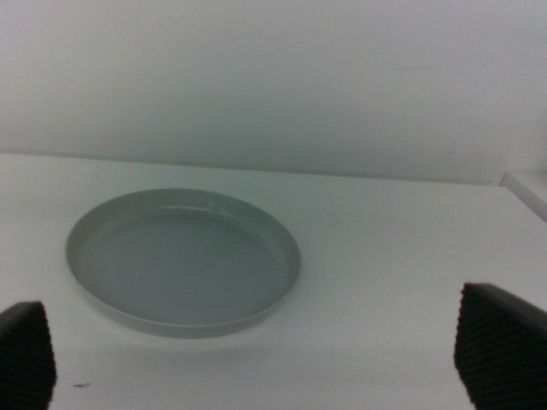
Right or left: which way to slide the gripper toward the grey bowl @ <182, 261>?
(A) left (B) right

(A) left

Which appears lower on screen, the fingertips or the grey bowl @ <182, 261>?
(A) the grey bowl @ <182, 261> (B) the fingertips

(B) the fingertips

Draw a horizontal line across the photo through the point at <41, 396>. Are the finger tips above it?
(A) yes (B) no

(A) yes

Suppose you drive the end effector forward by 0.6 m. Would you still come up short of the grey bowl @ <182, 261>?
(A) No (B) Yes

(A) No

